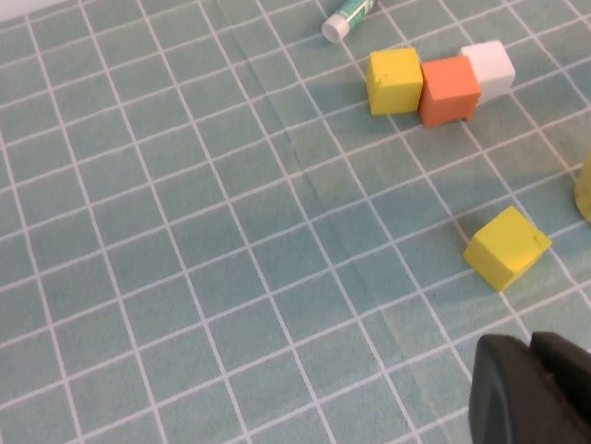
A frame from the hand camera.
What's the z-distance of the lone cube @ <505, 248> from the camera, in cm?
The depth is 38.2 cm.
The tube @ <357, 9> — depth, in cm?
Around 49.9 cm.
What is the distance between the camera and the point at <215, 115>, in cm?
Approximately 47.6 cm.
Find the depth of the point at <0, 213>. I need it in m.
Maybe 0.442 m.
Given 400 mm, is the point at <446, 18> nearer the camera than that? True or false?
false
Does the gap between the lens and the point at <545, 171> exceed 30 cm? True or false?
true
